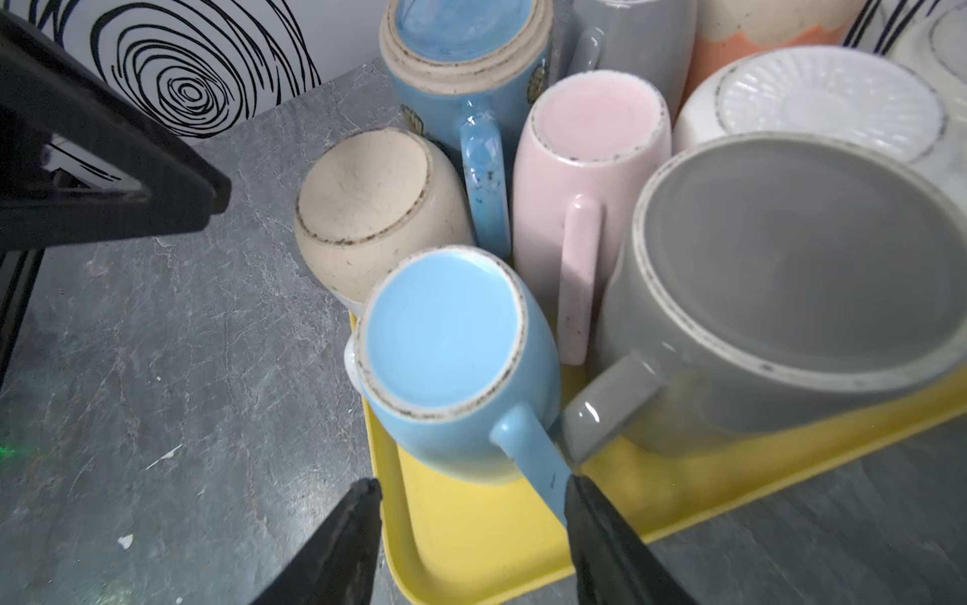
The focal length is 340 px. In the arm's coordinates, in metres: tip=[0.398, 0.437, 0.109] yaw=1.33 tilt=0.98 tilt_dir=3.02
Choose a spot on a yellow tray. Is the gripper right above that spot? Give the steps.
Yellow tray: at (475, 543)
Going straight down, the gripper lands at: (500, 496)
Error right in the image ≈ -0.013 m
Error up in the image ≈ -0.019 m
Image right, in the arm's axes = (cos(yaw), sin(yaw)) = (cos(1.33), sin(1.33)) = (0.238, 0.971)
Image up, in the arm's axes = (-sin(yaw), cos(yaw)) = (-0.971, 0.238)
Move = error right · image right + error up · image up = -0.013 · (0.238, 0.971) + (-0.019) · (-0.971, 0.238) = (0.015, -0.017) m
New position = tip + move = (0.398, 0.437) + (0.015, -0.017) = (0.413, 0.420) m
Distance to move = √(0.015² + (-0.017)²) = 0.023 m
Lined up (within 0.02 m)? 0.023 ≥ 0.02, so no
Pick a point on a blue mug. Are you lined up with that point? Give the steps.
Blue mug: at (451, 351)
Going straight down, the gripper lands at: (500, 496)
Error right in the image ≈ -0.004 m
Error up in the image ≈ 0.036 m
Image right, in the arm's axes = (cos(yaw), sin(yaw)) = (cos(1.33), sin(1.33)) = (0.238, 0.971)
Image up, in the arm's axes = (-sin(yaw), cos(yaw)) = (-0.971, 0.238)
Move = error right · image right + error up · image up = -0.004 · (0.238, 0.971) + 0.036 · (-0.971, 0.238) = (-0.036, 0.005) m
New position = tip + move = (0.398, 0.437) + (-0.036, 0.005) = (0.362, 0.442) m
Distance to move = √((-0.036)² + 0.005²) = 0.036 m
Lined up (within 0.02 m)? 0.036 ≥ 0.02, so no
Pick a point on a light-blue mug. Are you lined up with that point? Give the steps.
Light-blue mug: at (465, 51)
Going straight down, the gripper lands at: (500, 496)
Error right in the image ≈ 0.003 m
Error up in the image ≈ 0.158 m
Image right, in the arm's axes = (cos(yaw), sin(yaw)) = (cos(1.33), sin(1.33)) = (0.238, 0.971)
Image up, in the arm's axes = (-sin(yaw), cos(yaw)) = (-0.971, 0.238)
Move = error right · image right + error up · image up = 0.003 · (0.238, 0.971) + 0.158 · (-0.971, 0.238) = (-0.153, 0.041) m
New position = tip + move = (0.398, 0.437) + (-0.153, 0.041) = (0.245, 0.478) m
Distance to move = √((-0.153)² + 0.041²) = 0.158 m
Lined up (within 0.02 m)? 0.158 ≥ 0.02, so no
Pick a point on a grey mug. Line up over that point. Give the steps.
Grey mug: at (636, 36)
Going straight down, the gripper lands at: (500, 496)
Error right in the image ≈ 0.085 m
Error up in the image ≈ 0.186 m
Image right, in the arm's axes = (cos(yaw), sin(yaw)) = (cos(1.33), sin(1.33)) = (0.238, 0.971)
Image up, in the arm's axes = (-sin(yaw), cos(yaw)) = (-0.971, 0.238)
Move = error right · image right + error up · image up = 0.085 · (0.238, 0.971) + 0.186 · (-0.971, 0.238) = (-0.160, 0.127) m
New position = tip + move = (0.398, 0.437) + (-0.160, 0.127) = (0.238, 0.564) m
Distance to move = √((-0.160)² + 0.127²) = 0.204 m
Lined up before moving (within 0.02 m)? 0.204 ≥ 0.02, so no
